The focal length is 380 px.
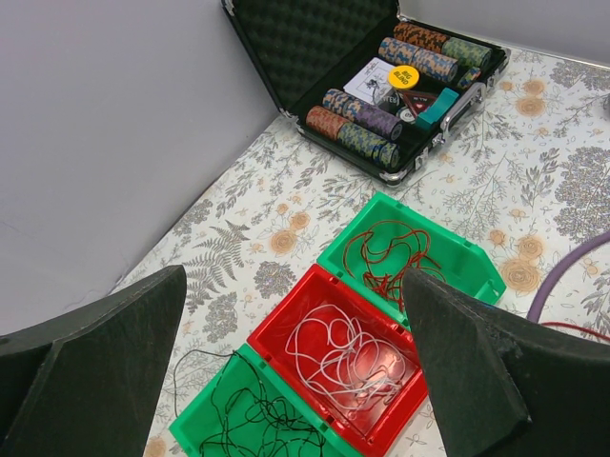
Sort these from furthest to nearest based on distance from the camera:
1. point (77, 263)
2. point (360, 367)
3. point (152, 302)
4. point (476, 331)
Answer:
point (77, 263) > point (360, 367) > point (152, 302) > point (476, 331)

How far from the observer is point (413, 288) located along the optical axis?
13.9 centimetres

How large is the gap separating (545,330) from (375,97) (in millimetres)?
572

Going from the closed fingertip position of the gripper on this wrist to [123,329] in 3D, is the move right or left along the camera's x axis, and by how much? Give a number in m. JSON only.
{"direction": "left", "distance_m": 0.044}

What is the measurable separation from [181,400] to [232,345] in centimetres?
9.4

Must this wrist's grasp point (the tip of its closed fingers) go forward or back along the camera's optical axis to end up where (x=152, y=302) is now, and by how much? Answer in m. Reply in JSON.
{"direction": "back", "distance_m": 0.033}

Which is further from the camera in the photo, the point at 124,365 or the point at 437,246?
the point at 437,246

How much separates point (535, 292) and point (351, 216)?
250 mm

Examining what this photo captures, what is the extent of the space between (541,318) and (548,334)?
41.8 cm

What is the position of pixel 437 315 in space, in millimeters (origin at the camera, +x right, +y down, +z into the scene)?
(43, 26, 115)

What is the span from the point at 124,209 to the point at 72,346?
515mm

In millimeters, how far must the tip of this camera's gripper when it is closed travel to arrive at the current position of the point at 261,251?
414

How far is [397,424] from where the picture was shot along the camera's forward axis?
1.249 ft

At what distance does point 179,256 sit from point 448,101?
479 millimetres

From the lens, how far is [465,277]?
1.495ft

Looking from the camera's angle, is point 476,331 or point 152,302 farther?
point 152,302

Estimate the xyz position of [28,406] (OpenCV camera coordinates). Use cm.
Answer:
(-4.6, 3.0, 6.3)

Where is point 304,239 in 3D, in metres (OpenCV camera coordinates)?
(0.010, 0.011, 0.551)

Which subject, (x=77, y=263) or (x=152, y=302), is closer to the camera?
(x=152, y=302)

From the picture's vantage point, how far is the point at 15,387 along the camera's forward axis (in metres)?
0.06

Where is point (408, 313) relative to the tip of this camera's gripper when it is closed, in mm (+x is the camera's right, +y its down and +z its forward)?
(44, 14, -6)

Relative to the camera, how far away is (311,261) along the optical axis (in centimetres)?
53.2

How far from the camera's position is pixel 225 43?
537 mm

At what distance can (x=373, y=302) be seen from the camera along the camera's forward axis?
402 mm

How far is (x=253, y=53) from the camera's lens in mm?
540

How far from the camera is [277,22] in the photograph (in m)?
0.55

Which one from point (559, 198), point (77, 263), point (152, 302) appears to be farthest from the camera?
point (77, 263)
